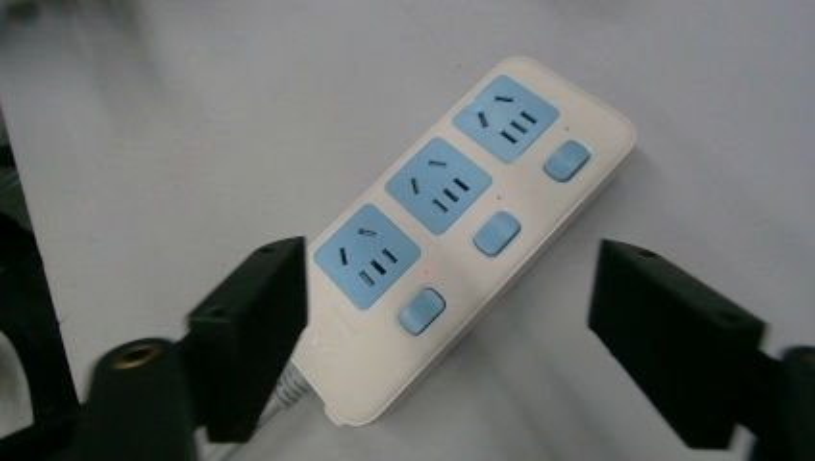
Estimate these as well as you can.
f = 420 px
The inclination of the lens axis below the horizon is 68 deg.
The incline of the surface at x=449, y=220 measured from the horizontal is 1 deg.
